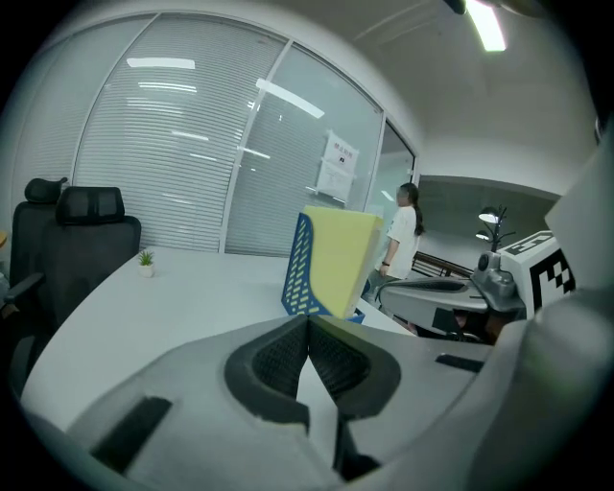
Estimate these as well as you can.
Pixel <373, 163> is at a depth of 1.205 m.
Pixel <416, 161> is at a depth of 1.650 m.
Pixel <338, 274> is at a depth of 0.277 m.
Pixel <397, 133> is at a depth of 1.336 m.
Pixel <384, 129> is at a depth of 1.234 m.
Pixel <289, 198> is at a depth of 0.921 m.
